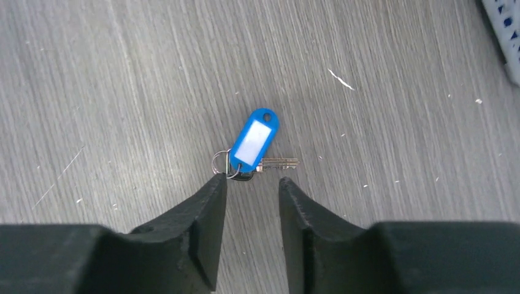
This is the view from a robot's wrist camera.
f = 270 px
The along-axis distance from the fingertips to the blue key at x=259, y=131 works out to 0.041 metres.
